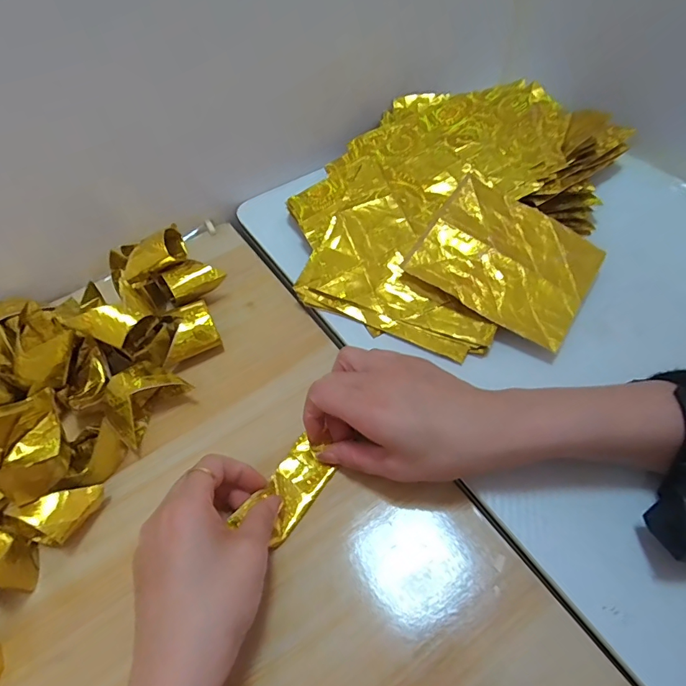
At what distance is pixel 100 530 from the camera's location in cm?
29.6

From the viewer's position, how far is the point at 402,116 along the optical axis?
493 mm

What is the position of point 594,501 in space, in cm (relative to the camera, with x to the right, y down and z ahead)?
(15.1, 9.5, 26.9)

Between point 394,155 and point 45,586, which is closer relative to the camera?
point 45,586

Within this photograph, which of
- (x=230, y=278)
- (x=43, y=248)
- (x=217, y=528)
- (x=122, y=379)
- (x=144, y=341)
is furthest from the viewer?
(x=43, y=248)

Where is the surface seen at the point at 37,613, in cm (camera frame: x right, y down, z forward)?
(-18.4, 16.3, 27.1)

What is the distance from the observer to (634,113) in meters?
0.433

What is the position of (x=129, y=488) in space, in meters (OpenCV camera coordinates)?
(-0.148, 0.100, 0.310)

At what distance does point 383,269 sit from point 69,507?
0.275 meters

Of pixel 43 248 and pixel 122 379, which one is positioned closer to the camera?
pixel 122 379

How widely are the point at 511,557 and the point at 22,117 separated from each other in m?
0.590

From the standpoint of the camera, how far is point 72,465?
11.68 inches

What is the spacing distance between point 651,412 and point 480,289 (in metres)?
0.145

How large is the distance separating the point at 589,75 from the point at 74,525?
60.4 centimetres

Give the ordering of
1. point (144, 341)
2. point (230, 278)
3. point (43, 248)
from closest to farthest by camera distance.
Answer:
point (144, 341), point (230, 278), point (43, 248)

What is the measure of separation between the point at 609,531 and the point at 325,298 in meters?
0.250

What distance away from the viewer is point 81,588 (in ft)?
0.932

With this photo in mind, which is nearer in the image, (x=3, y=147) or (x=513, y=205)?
(x=513, y=205)

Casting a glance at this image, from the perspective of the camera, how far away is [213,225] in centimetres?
46.5

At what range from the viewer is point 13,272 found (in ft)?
1.500

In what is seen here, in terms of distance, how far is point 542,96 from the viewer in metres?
0.484

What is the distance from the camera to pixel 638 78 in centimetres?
40.0

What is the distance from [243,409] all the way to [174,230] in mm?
176
